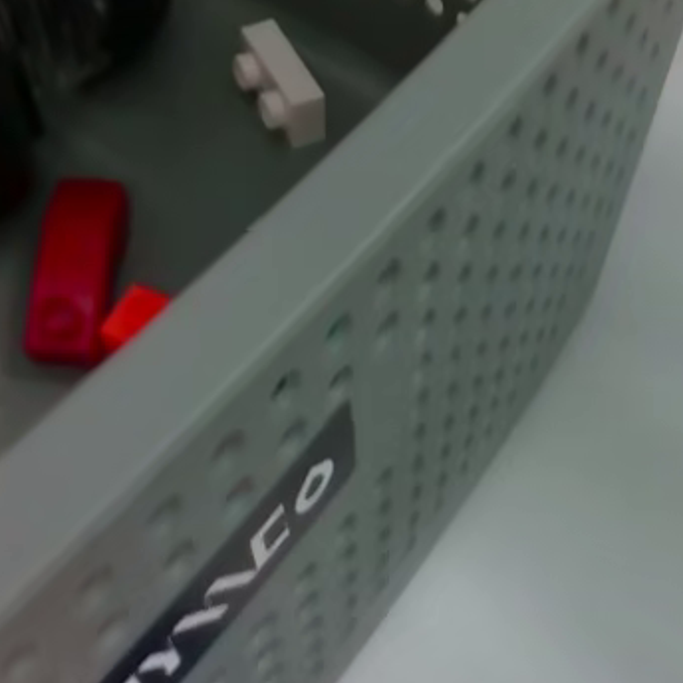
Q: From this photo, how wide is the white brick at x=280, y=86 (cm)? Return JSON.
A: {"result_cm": 1.6}
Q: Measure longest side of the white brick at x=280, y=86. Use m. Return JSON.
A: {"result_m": 0.035}
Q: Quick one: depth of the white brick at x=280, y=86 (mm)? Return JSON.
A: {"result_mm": 314}
